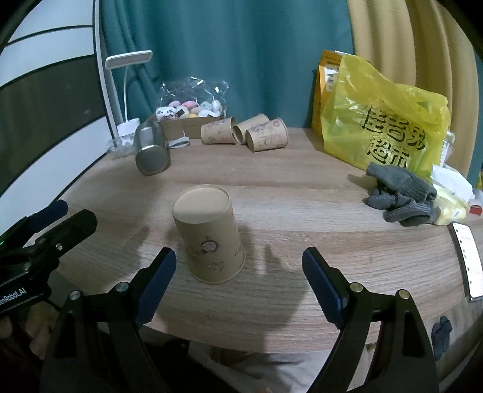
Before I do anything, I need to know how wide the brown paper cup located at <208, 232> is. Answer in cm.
~5.2 centimeters.
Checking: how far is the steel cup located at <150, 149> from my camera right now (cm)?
~33.2 centimeters.
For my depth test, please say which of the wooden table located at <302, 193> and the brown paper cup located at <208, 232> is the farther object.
The wooden table.
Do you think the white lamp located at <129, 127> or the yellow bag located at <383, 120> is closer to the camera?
The yellow bag.
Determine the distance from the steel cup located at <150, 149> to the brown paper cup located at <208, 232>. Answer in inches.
~10.6 inches.
